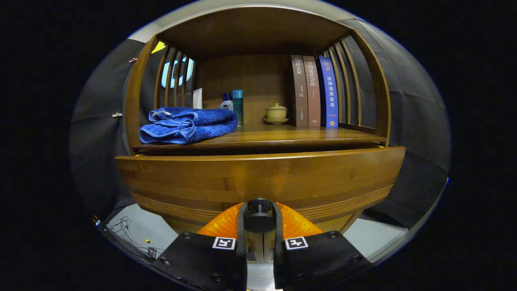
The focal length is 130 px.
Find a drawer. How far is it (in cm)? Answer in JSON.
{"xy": [258, 178], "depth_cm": 14.1}
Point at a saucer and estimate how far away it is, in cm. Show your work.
Location: (277, 122)
Edge pixels: (265, 121), (285, 121)
Size in the image = 285 - 265 = 20 px
Physical size: about 6.6 cm
Depth = focal length * physical size / size in the image = 130 * 6.6 / 20 = 42.9 cm
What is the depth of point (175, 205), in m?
0.148
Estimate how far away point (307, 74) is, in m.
0.312
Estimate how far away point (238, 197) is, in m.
0.145
